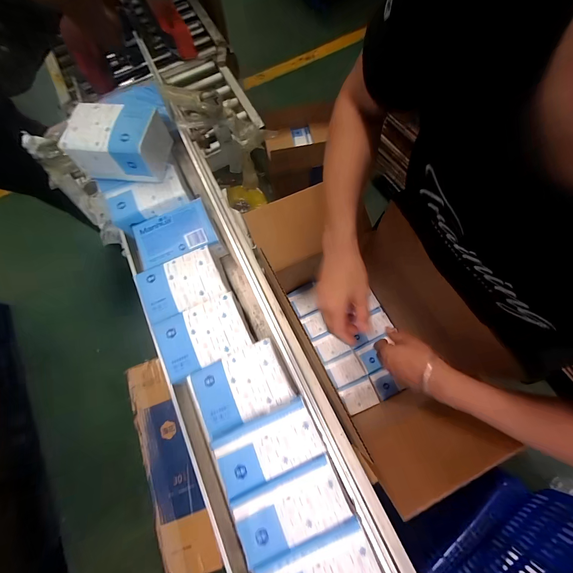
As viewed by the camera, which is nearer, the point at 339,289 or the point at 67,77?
the point at 339,289

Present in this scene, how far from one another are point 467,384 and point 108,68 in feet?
5.000

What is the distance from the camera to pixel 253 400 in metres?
0.350

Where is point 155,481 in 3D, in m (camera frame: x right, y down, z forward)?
(-0.328, 0.490, 0.691)

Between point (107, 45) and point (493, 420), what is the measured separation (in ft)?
4.930

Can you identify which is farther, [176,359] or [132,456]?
[132,456]

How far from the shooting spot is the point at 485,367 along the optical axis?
417mm

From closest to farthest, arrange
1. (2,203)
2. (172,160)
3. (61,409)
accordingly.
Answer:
(172,160) < (61,409) < (2,203)

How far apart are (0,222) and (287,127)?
167.4 centimetres

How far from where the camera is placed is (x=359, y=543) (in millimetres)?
285

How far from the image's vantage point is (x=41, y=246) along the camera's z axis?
1693mm

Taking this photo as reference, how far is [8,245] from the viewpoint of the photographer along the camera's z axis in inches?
63.45

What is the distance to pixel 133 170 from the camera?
411 mm

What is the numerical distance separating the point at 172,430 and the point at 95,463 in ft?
2.711

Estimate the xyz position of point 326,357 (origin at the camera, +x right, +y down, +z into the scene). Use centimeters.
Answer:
(9.4, 16.6, 64.6)

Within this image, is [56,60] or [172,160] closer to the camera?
[172,160]

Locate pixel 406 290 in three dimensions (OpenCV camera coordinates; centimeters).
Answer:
(20.8, 0.7, 47.6)

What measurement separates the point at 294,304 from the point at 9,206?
1834 millimetres

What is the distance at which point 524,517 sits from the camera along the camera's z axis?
2.366 ft

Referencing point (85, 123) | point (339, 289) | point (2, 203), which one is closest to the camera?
point (339, 289)

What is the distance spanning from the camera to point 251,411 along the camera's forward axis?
34.4 centimetres

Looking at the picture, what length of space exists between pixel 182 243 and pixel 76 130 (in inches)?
8.02

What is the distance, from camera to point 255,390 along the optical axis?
1.158 feet
